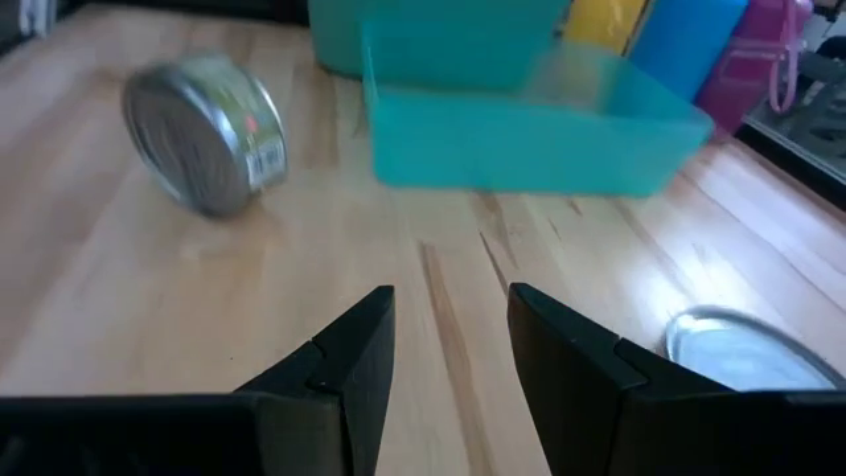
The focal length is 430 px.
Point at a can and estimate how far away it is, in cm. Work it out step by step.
Location: (201, 117)
Edges: (173, 63), (245, 206)
Apparent span = √((245 − 173)² + (206 − 63)²) = 160 px
True span ≈ 7.7 cm
Depth = focal length × true span ÷ apparent span = 430 × 7.7 ÷ 160 = 20.7 cm
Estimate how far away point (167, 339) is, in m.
0.188
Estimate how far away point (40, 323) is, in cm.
18.4
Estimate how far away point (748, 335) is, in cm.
20.1
